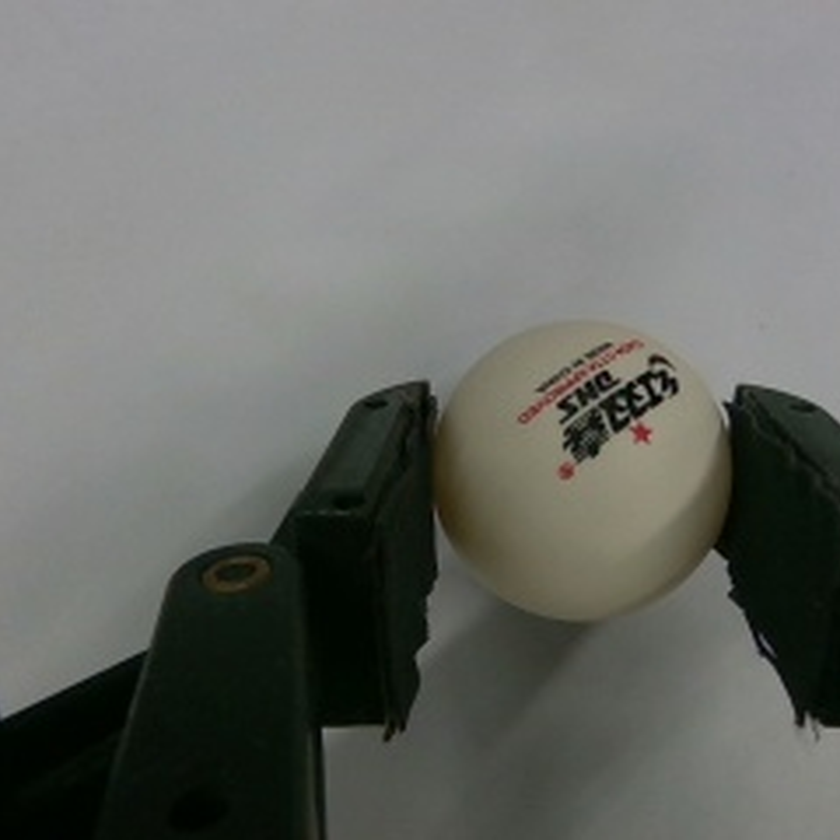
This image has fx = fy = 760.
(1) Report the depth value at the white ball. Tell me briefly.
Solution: It's about 7.8 cm away.
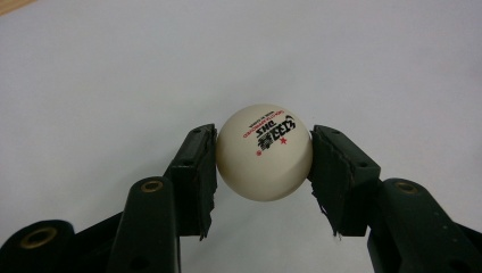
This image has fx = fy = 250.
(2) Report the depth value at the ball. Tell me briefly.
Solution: It's about 7.9 cm away.
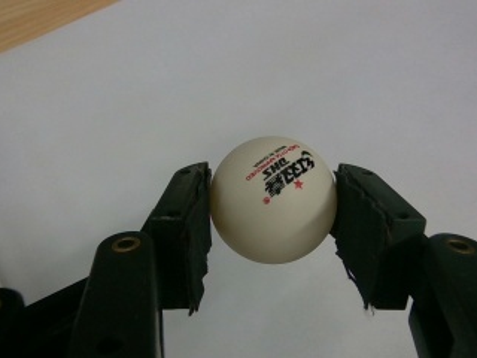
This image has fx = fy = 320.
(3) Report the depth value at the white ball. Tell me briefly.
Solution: It's about 8.0 cm away.
